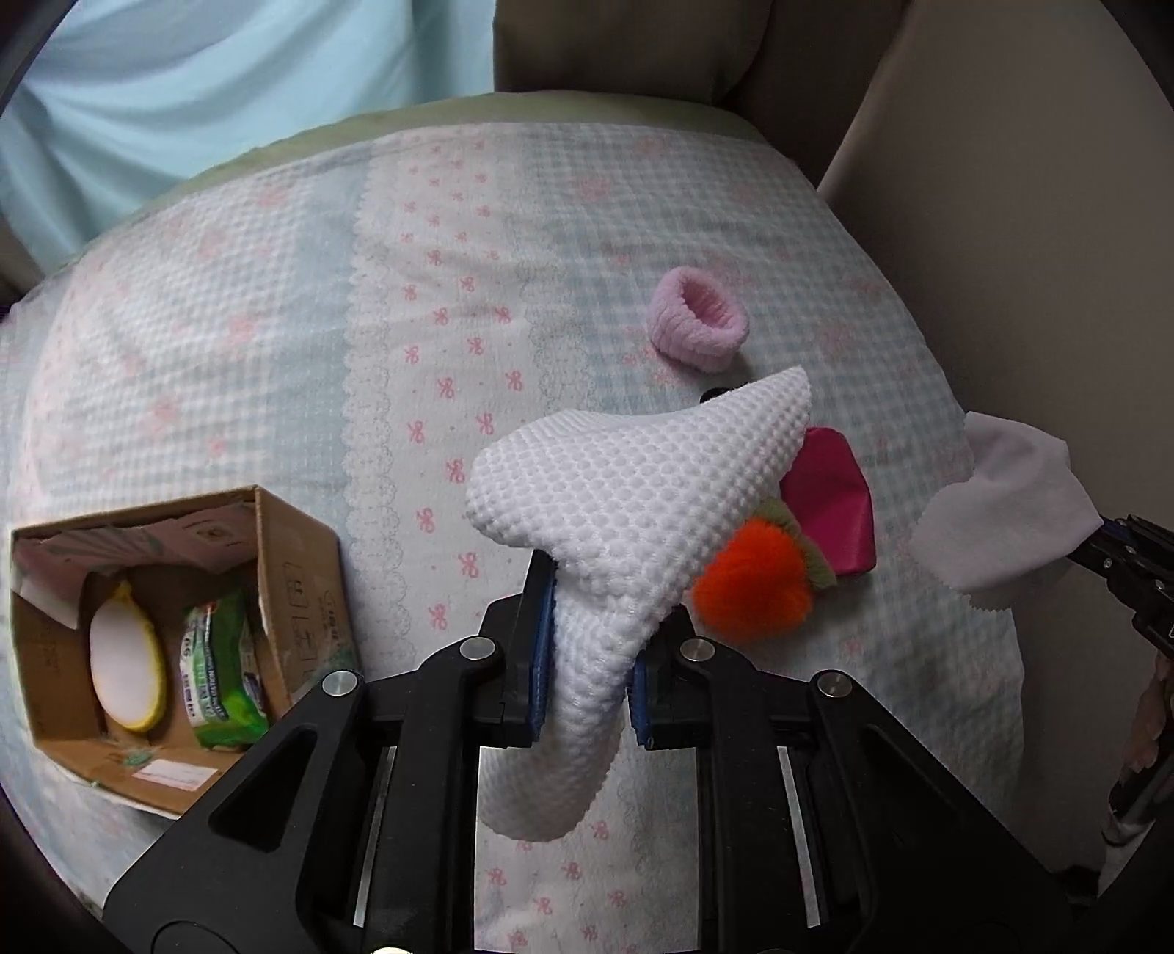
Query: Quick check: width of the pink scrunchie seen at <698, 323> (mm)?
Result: 71 mm
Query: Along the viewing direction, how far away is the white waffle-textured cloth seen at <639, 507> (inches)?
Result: 3.4 in
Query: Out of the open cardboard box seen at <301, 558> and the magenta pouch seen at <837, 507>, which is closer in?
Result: the open cardboard box
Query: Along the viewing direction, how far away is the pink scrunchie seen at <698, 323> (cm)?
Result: 28.7 cm
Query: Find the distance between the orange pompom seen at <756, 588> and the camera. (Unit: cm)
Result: 22.6 cm
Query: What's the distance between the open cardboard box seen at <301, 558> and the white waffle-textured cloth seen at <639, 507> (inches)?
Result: 7.7 in
